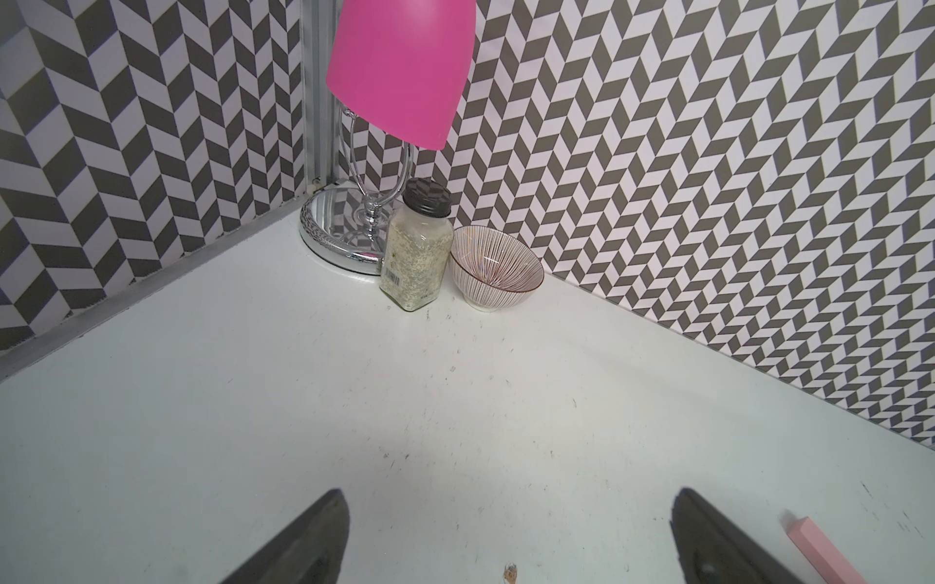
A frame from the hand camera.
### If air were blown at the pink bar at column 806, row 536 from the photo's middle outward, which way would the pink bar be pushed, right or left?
right

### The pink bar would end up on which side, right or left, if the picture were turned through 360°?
right

